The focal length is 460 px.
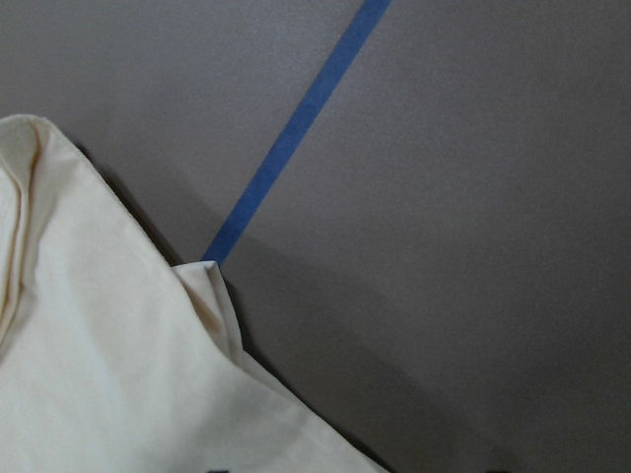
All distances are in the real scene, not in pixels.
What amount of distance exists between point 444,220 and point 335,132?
5.6 cm

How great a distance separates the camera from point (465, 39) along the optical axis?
0.541 ft

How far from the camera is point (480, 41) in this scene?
163 millimetres

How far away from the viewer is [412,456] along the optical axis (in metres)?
0.160

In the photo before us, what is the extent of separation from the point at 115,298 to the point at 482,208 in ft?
0.494

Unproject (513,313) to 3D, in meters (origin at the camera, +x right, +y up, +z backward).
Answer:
(0.065, -0.026, -0.151)

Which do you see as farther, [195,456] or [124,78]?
[124,78]

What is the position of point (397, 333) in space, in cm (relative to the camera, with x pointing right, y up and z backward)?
(2.9, -3.6, -16.6)

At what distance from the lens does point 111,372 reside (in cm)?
18.4

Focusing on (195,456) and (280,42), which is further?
(280,42)

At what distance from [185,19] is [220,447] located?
192mm

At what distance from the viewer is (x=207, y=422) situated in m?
0.170

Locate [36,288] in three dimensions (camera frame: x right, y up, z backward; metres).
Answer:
(-0.136, -0.026, -0.221)

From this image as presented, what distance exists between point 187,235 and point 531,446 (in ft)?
0.516

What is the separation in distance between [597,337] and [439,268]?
5.2cm

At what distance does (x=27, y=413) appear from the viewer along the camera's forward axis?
22.4 centimetres

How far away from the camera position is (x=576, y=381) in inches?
5.62

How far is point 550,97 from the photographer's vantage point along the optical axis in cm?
15.2

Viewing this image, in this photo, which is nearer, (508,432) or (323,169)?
(508,432)

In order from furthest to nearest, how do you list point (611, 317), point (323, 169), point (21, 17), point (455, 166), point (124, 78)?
point (21, 17), point (124, 78), point (323, 169), point (455, 166), point (611, 317)

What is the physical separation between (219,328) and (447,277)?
90 mm

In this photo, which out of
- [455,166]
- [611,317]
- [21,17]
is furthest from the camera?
[21,17]

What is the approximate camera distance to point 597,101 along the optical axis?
0.146 m
